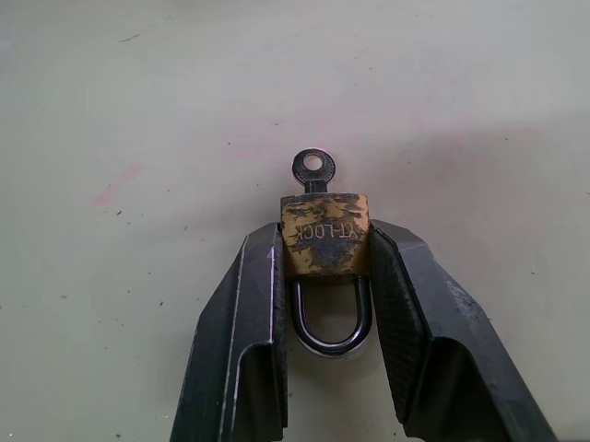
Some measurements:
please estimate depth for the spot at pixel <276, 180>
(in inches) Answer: 4.8
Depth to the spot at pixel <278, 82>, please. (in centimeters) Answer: 13.8
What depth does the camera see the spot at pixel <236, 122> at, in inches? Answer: 5.1
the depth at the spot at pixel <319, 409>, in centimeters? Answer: 9.0
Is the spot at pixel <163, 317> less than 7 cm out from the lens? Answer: nope
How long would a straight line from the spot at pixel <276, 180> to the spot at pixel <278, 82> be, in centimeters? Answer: 4.3
